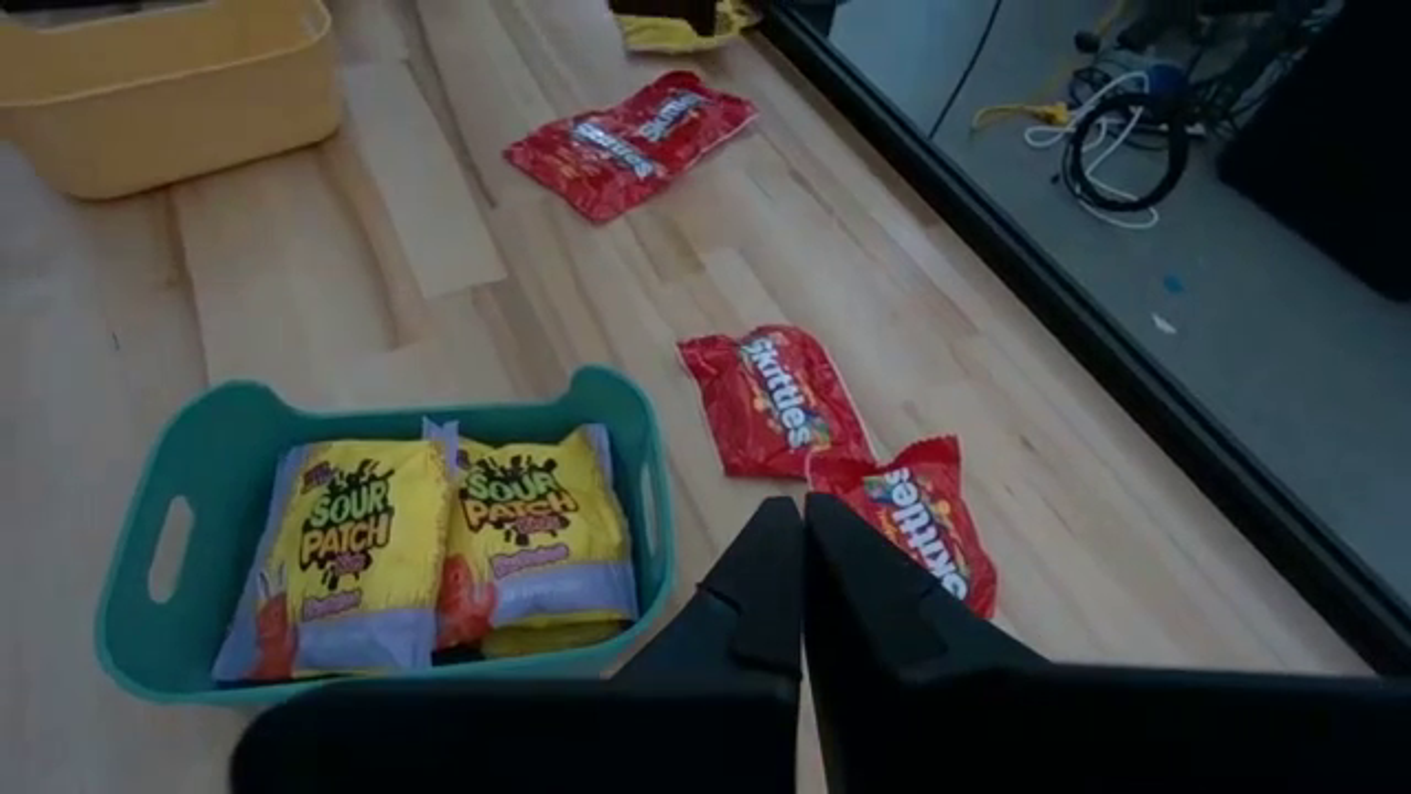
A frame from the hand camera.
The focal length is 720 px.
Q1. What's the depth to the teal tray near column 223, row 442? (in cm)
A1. 23.7

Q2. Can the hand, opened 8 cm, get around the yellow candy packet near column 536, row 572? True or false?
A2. true

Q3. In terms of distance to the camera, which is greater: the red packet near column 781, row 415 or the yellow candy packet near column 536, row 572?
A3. red packet

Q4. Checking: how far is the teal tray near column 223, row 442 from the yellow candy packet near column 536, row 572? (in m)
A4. 0.115

